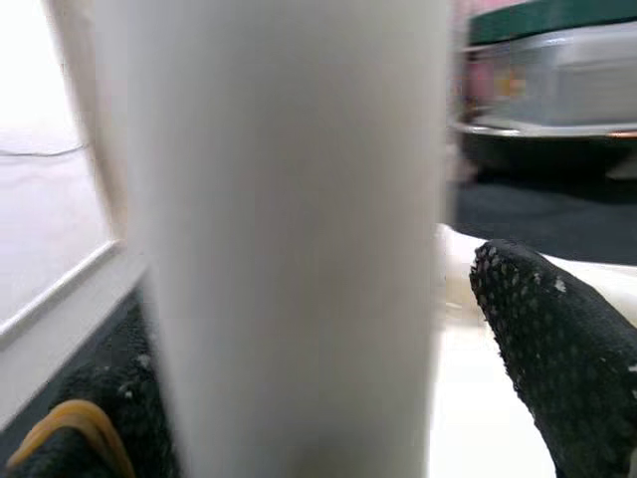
est. distance point <381, 105> to point <601, 461> (millimeters):
62
est. distance point <173, 178> to point <192, 18> (millimeters):
20
est. distance point <558, 425> to point <134, 378> (millimeters):
70
point <192, 18> camera distance (millimeters):
46
viewer distance to point <583, 309> (millimeters):
69
point <381, 105> distance from lens (millimeters):
52
point <558, 425> depth estimate (millimeters):
68
camera-to-point <134, 378> distance (millimeters):
61
